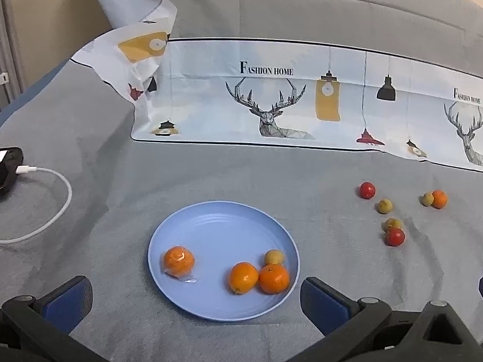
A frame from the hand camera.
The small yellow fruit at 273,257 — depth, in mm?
410 mm
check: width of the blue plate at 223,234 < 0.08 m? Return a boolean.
false
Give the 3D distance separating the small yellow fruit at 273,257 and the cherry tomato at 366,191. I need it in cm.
25.4 cm
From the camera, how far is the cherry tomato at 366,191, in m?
0.526 m
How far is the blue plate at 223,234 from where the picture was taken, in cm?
45.8 cm
